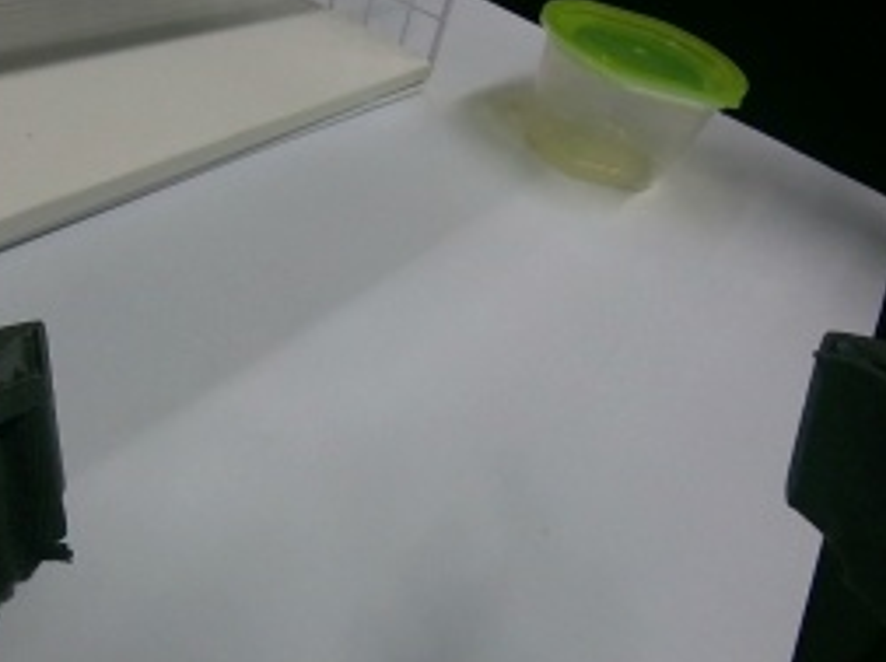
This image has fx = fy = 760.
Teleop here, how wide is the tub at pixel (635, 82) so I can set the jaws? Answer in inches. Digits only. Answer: 3.2
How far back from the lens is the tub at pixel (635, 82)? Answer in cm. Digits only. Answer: 33.5
